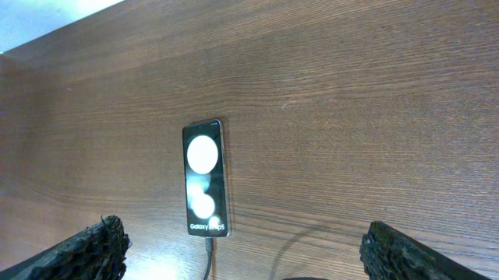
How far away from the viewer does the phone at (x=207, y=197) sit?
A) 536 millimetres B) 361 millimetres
B

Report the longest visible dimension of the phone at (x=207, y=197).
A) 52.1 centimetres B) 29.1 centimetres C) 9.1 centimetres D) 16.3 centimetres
D

